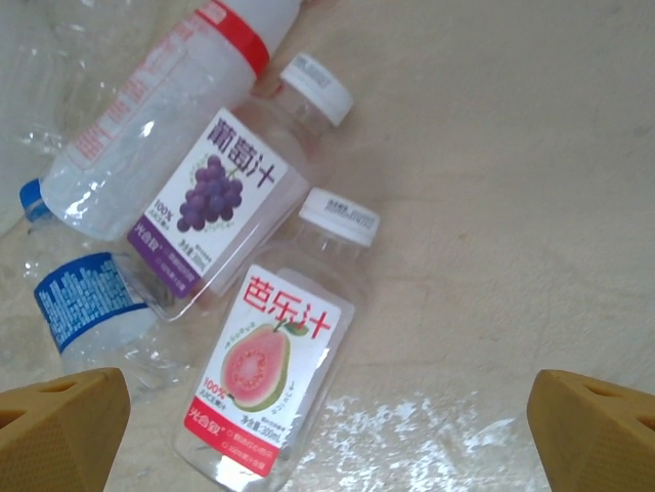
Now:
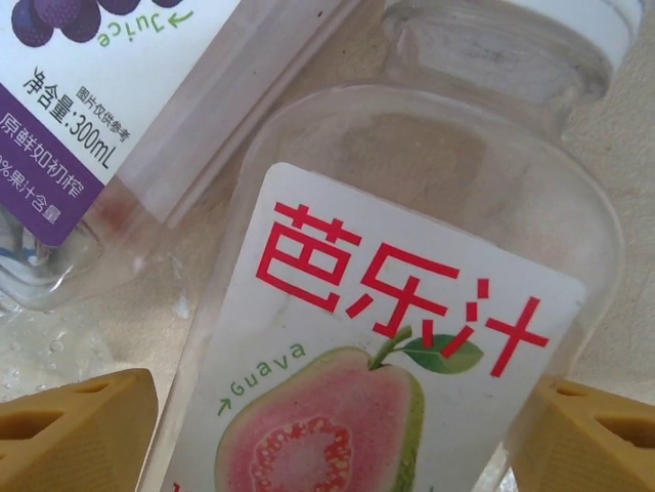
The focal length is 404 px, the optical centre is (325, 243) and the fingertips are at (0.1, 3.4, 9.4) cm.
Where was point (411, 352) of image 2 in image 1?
[286, 327]
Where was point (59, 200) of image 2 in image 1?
[185, 282]
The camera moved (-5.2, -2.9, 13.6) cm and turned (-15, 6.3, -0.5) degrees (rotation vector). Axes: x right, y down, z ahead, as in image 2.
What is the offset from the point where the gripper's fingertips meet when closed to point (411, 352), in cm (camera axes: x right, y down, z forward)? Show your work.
Same point in image 1: (286, 327)
Lens distortion: small
Without the rotation = (286, 327) rotated by (15, -6.3, 0.5) degrees = (241, 220)
Shift in x = 241 - 411 = -170 px
Pixels from centre = 241 - 325 = -84 px
Depth = (focal length * move right - pixels from centre * move ahead) / shift = (404 * (-5.2) - (-84) * 13.6) / (-170) = (-2100.8 - (-1142.4)) / (-170) = -958.4 / (-170) = 5.6 cm
Right of the camera = (x - centre x) * depth / focal length = (411 - 325) * 5.6 / 404 = 1.2 cm
Down from the camera = (y - centre y) * depth / focal length = (352 - 243) * 5.6 / 404 = 1.5 cm
Offset = (right, down, depth) - fingertips = (1.2, 1.5, 5.6) - (0.1, 3.4, 9.4) = (1.1, -1.9, -3.8) cm
Between the fingers? no
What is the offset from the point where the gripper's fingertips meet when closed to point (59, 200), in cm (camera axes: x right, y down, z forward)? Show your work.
Same point in image 1: (185, 282)
Lens distortion: small
Without the rotation = (185, 282) rotated by (15, -6.3, 0.5) degrees = (131, 173)
Shift in x = 131 - 59 = 72 px
Pixels from centre = 131 - 325 = -194 px
Depth = (focal length * move right - pixels from centre * move ahead) / shift = (404 * (-5.2) - (-194) * 13.6) / 72 = (-2100.8 - (-2638.4)) / 72 = 537.6 / 72 = 7.5 cm
Right of the camera = (x - centre x) * depth / focal length = (59 - 325) * 7.5 / 404 = -4.9 cm
Down from the camera = (y - centre y) * depth / focal length = (200 - 243) * 7.5 / 404 = -0.8 cm
Offset = (right, down, depth) - fingertips = (-4.9, -0.8, 7.5) - (0.1, 3.4, 9.4) = (-5.0, -4.2, -1.9) cm
Between the fingers? no
